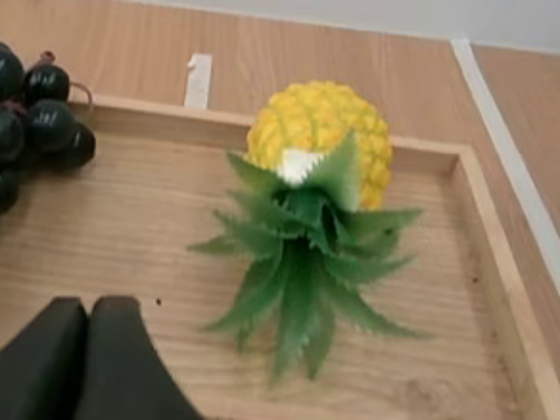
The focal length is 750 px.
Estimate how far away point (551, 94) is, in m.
0.433
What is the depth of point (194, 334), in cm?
26.1
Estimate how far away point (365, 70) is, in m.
0.439
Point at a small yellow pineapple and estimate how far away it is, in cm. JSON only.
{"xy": [311, 117], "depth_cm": 27.4}
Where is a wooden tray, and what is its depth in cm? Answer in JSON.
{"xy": [455, 411], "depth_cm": 24.4}
